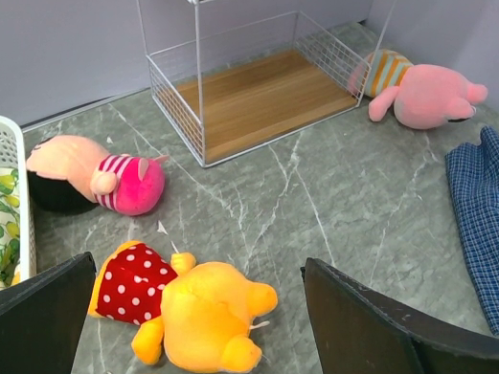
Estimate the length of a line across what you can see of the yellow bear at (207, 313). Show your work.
True size ~ 10.9 cm
Endpoints: (190, 370), (223, 263)
Apparent size = sqrt((223 - 190)**2 + (370 - 263)**2) = 112 px
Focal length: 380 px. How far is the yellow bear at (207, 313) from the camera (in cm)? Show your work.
Depth = focal length * true size / apparent size = 380 * 10.9 / 112 = 37.0 cm
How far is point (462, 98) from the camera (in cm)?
54.4
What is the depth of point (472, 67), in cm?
68.5
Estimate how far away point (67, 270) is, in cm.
12.4
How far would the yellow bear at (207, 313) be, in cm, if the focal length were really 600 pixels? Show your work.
Depth = focal length * true size / apparent size = 600 * 10.9 / 112 = 58.4 cm
